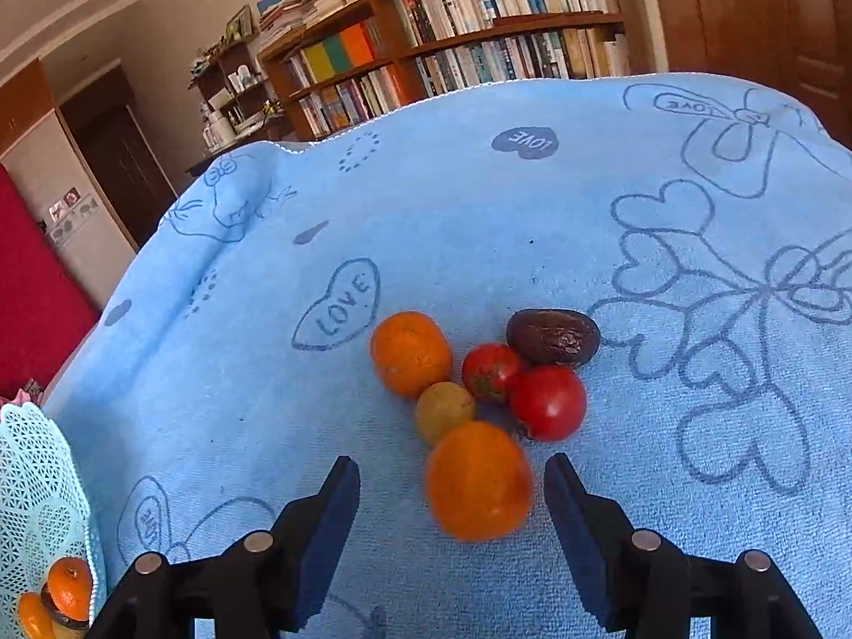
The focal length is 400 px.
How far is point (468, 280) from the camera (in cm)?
22.6
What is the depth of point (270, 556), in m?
0.07
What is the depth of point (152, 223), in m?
3.97
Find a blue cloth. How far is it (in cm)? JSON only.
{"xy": [781, 369], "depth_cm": 13.2}
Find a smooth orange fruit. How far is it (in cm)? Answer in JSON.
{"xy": [479, 472], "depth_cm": 12.1}
